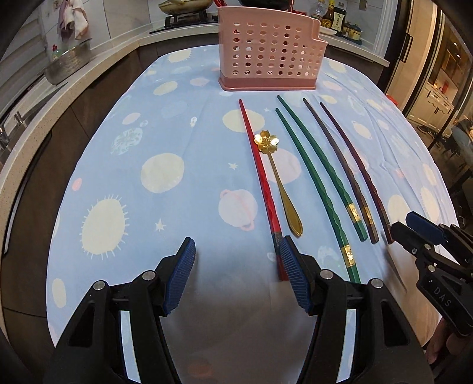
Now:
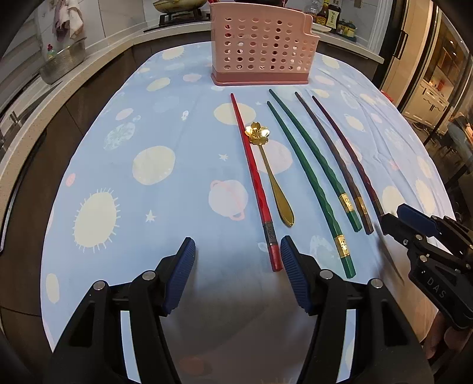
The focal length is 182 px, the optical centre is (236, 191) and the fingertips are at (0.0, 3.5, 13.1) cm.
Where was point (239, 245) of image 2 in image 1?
[248, 255]
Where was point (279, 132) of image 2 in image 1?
[288, 140]
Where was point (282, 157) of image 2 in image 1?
[291, 167]
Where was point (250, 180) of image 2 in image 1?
[260, 190]
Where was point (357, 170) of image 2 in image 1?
[364, 179]
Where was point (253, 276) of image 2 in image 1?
[260, 284]
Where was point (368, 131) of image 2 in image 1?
[374, 138]
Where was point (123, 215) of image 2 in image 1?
[131, 223]
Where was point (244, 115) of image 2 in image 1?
[253, 123]
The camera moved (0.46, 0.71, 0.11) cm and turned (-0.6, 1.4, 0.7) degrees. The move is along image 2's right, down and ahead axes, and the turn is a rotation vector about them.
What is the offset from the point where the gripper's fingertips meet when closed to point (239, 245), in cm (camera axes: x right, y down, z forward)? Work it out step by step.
Same point in image 1: (248, 255)
Lens distortion: small
With the camera's turn undone = (248, 255) rotated by (0.6, -1.4, -0.7) degrees = (244, 253)
Shift in y = 253 - 245 = 8 px, too small to triangulate
Estimated depth ≈ 13.7 cm
Right of the camera = (x - centre x) × depth / focal length = (239 - 236) × 13.7 / 182 = 0.2 cm
Down from the camera = (y - centre y) × depth / focal length = (245 - 191) × 13.7 / 182 = 4.1 cm
From the fingertips = (right, down, depth) - fingertips = (0.2, 4.1, 13.7) - (0.0, 3.5, 13.1) = (0.2, 0.6, 0.6) cm
Would closing now pinch that exact spot? yes
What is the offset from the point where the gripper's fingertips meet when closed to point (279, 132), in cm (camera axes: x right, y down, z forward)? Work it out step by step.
Same point in image 1: (288, 140)
Lens distortion: small
With the camera's turn undone = (288, 140) rotated by (0.6, -1.4, -0.7) degrees = (283, 138)
Shift in y = 138 - 132 = 6 px, too small to triangulate
Estimated depth ≈ 20.5 cm
Right of the camera ≈ 5.1 cm
Down from the camera ≈ -7.0 cm
From the fingertips = (right, down, depth) - fingertips = (5.1, -7.0, 20.5) - (0.0, 3.5, 13.1) = (5.1, -10.5, 7.4) cm
Would closing now pinch that exact spot? no
